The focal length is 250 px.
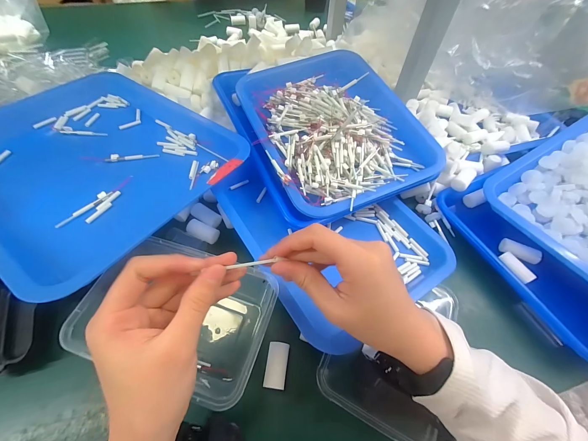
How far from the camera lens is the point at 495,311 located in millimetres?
308

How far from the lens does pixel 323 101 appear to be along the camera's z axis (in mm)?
374

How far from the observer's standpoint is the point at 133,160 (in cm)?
33.6

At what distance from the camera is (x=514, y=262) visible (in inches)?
12.55

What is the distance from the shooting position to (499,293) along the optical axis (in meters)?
0.310

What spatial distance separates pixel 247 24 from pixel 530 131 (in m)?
0.741

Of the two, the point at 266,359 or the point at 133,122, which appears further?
the point at 133,122

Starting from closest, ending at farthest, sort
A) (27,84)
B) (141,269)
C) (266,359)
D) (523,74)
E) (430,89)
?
1. (141,269)
2. (266,359)
3. (27,84)
4. (523,74)
5. (430,89)

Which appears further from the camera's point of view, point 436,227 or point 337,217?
point 436,227

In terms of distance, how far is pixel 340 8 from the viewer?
0.590 meters

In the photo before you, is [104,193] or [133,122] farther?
[133,122]

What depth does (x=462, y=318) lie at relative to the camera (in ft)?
0.990

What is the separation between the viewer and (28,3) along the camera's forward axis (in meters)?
0.588

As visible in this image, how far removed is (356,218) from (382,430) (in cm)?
23.3

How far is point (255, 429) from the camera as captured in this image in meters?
0.230

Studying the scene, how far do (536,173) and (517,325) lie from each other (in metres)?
0.208

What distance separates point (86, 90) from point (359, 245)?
50.0 cm

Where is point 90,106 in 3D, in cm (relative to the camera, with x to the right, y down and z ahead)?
(-32.0, -17.9, 40.0)

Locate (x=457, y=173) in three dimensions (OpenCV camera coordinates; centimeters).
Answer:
(24.4, -7.1, 38.0)

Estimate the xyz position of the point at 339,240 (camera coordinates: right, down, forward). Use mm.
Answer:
(30, 13, 168)

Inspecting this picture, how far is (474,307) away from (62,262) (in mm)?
446

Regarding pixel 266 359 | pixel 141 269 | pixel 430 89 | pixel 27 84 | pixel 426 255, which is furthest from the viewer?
pixel 430 89

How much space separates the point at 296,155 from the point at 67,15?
92.9 centimetres
